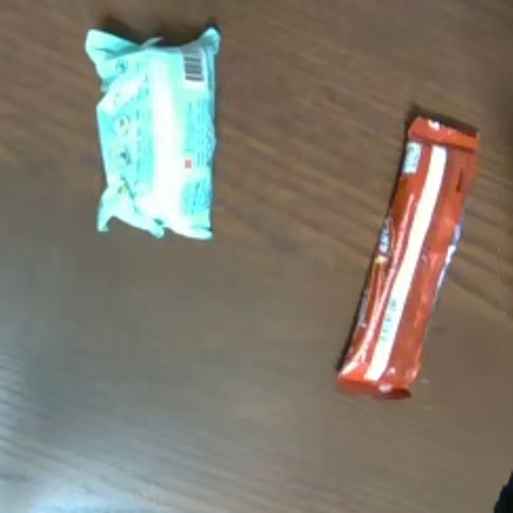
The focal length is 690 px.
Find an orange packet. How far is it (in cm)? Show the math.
Pixel: (421, 232)
Edges: (373, 393), (450, 126)
Apparent size = √((450 − 373)² + (393 − 126)²) = 278 px
True size ≈ 18.0 cm
Distance from the camera = focal length × true size ÷ apparent size = 690 × 18.0 ÷ 278 = 44.7 cm
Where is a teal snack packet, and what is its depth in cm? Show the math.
Pixel: (158, 78)
Edges: (153, 38), (153, 234)
Apparent size = 234 − 38 = 196 px
True size ≈ 11.4 cm
Distance from the camera = focal length × true size ÷ apparent size = 690 × 11.4 ÷ 196 = 40.1 cm
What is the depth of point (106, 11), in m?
0.42
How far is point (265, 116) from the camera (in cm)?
43.2
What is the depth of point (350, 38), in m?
0.43
